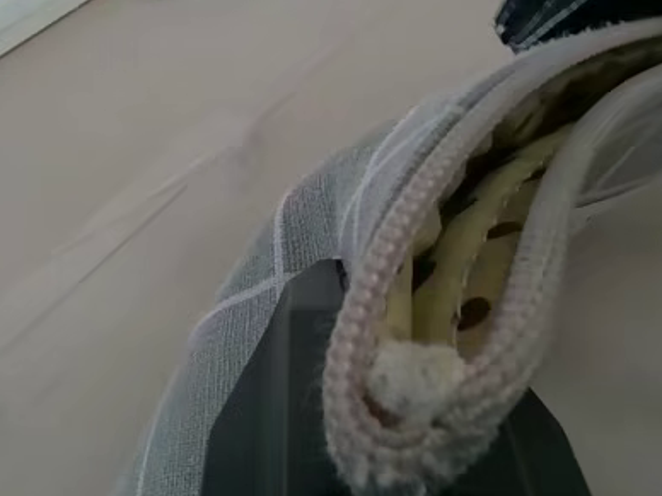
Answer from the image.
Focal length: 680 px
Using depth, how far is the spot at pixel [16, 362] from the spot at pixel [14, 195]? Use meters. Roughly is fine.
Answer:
Around 0.11 meters.
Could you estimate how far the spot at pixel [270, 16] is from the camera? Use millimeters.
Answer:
Around 391 millimeters.
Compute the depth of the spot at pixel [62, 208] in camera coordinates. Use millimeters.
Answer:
Around 286 millimeters.
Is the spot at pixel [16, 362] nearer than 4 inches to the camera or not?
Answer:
No.
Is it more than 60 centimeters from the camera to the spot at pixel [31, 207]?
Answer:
No.
